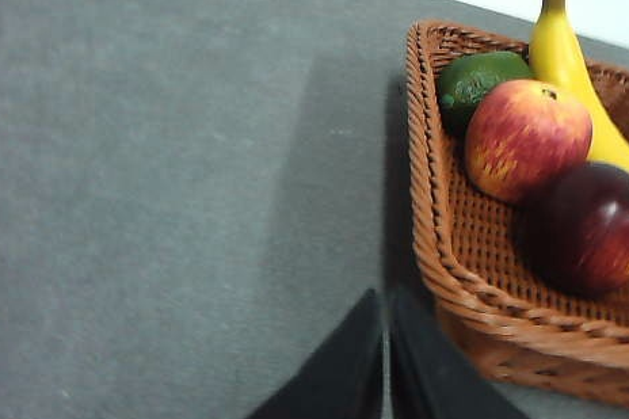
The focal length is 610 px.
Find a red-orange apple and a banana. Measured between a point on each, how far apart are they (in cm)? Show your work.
Red-orange apple: at (529, 130), depth ~ 33.2 cm
Banana: at (556, 61), depth ~ 41.6 cm
Difference across the image ~ 6.3 cm
Depth difference = 41.6 - 33.2 = 8.4 cm
Total distance = sqrt(difference across the image**2 + depth difference**2) = sqrt(6.3**2 + 8.4**2) = 10.5 cm
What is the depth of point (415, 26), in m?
0.43
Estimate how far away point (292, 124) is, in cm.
39.7
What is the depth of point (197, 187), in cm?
32.0
